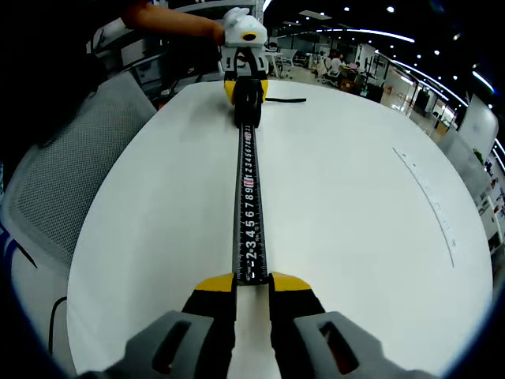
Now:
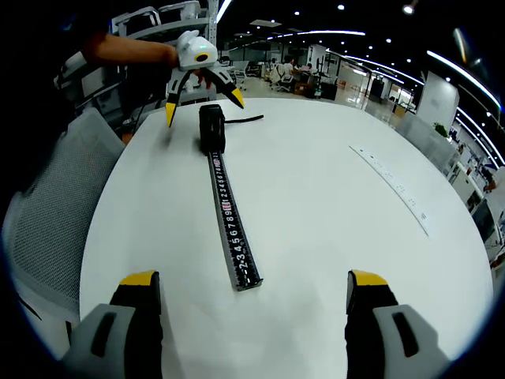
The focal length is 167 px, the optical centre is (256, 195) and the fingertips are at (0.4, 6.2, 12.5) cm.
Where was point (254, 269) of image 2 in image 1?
[263, 263]
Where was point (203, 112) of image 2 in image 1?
[241, 82]
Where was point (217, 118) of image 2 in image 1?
[254, 89]
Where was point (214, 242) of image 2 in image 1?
[225, 219]
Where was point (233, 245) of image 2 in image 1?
[245, 229]
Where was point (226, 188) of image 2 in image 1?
[253, 163]
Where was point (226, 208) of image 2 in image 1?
[248, 184]
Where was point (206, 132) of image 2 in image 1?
[240, 102]
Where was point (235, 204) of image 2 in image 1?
[259, 182]
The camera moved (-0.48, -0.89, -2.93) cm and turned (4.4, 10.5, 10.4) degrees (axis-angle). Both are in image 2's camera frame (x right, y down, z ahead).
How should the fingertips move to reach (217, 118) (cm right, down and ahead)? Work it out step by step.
Match in image 1: (254, 89)
Lens distortion: too large to triangulate
Depth by eye ~ 25.9 cm
Right of the camera ~ -6.6 cm
Down from the camera ~ -13.2 cm
From the fingertips = (right, down, depth) - fingertips = (-6.6, -13.2, 25.9) - (0.4, 6.2, 12.5) = (-7.0, -19.4, 13.4) cm
Between the fingers? no
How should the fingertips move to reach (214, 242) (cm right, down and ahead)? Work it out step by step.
Match in image 1: (225, 219)
Lens distortion: too large to triangulate
Depth by eye ~ 18.0 cm
Right of the camera ~ -4.7 cm
Down from the camera ~ 5.3 cm
From the fingertips = (right, down, depth) - fingertips = (-4.7, 5.3, 18.0) - (0.4, 6.2, 12.5) = (-5.1, -0.9, 5.5) cm
Between the fingers? no
